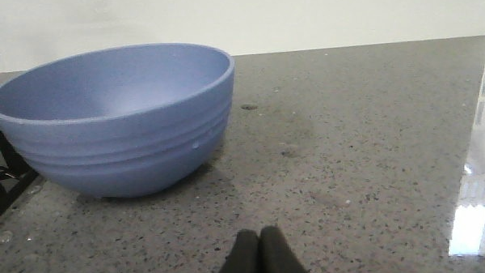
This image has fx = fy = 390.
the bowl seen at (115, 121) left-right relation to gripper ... Left.
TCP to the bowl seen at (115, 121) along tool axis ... 8.6cm.
